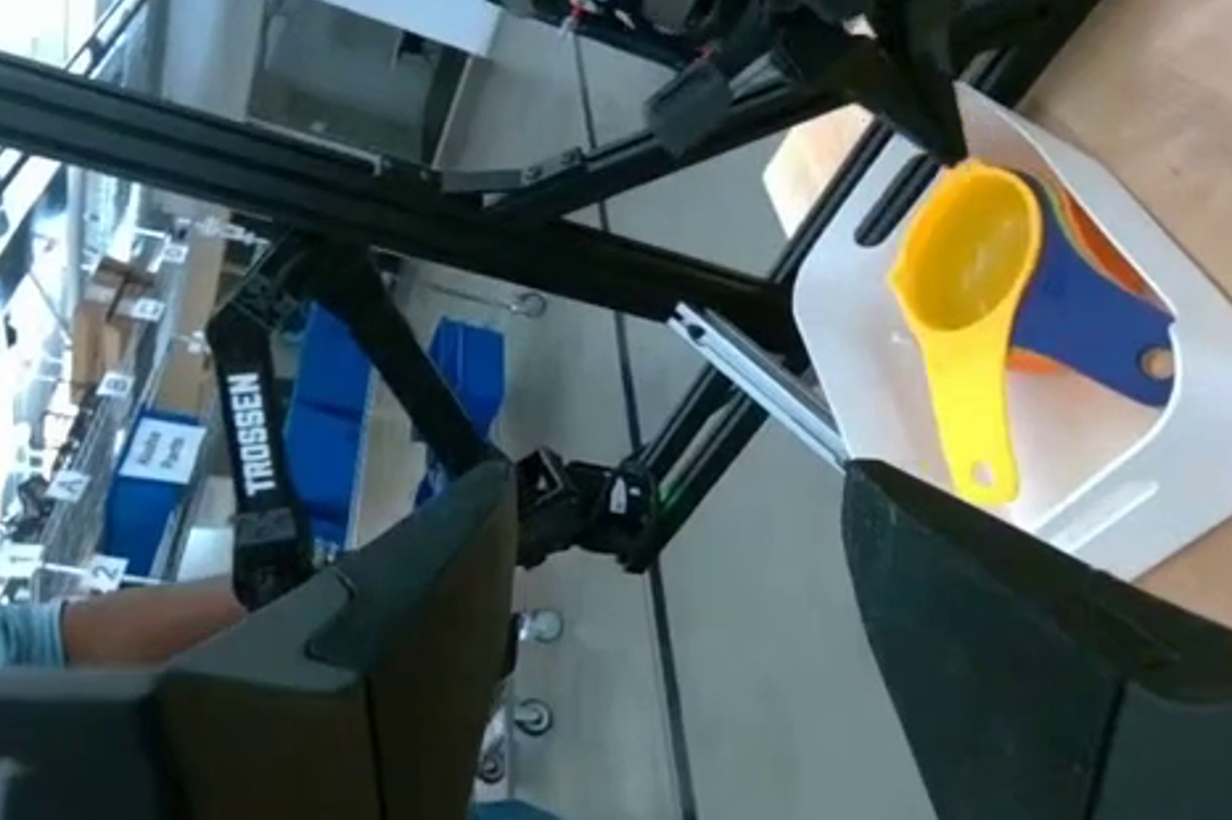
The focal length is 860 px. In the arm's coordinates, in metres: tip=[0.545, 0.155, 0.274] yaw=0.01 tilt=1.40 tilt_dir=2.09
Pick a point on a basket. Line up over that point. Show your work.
Basket: pixel (1225, 437)
Spot straight below the gripper: right of the image
Error right in the image ≈ -0.051 m
Error up in the image ≈ 0.087 m
Image right, in the arm's axes = (cos(yaw), sin(yaw)) = (cos(0.01), sin(0.01)) = (1.000, 0.010)
Image up, in the arm's axes = (-sin(yaw), cos(yaw)) = (-0.010, 1.000)
Move = error right · image right + error up · image up = -0.051 · (1.000, 0.010) + 0.087 · (-0.010, 1.000) = (-0.052, 0.086) m
New position = tip + move = (0.545, 0.155) + (-0.052, 0.086) = (0.493, 0.241) m
Distance to move = √((-0.052)² + 0.086²) = 0.100 m
Lined up before moving (within 0.02 m)? 0.100 ≥ 0.02, so no
